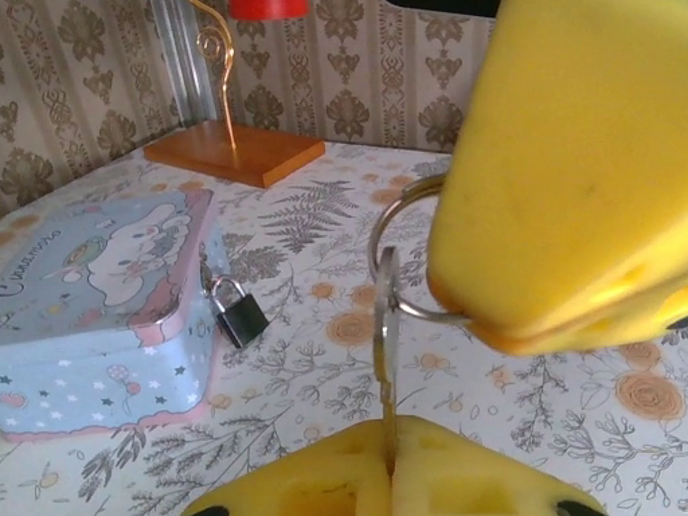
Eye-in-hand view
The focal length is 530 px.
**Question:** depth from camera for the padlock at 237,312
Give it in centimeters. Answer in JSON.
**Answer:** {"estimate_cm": 38.3}

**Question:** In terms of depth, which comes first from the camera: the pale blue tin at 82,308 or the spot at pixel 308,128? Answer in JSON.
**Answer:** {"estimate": "pale blue tin at 82,308"}

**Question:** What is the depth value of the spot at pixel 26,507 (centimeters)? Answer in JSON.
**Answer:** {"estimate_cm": 29.4}

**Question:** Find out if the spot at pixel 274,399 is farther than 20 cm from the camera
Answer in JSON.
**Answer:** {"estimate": true}

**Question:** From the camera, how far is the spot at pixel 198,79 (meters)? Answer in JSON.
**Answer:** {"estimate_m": 0.814}

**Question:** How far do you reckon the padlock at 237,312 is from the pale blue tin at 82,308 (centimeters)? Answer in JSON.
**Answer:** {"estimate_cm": 10.4}

